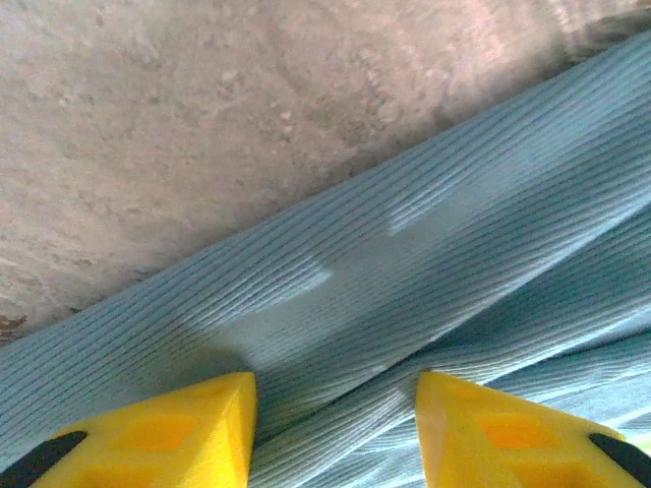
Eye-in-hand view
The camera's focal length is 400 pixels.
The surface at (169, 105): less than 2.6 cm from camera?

Nope

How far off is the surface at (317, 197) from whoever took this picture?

7 cm

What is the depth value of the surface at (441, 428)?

7 cm

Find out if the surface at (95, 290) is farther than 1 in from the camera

Yep

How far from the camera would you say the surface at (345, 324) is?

9 cm

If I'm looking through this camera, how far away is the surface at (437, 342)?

9 cm

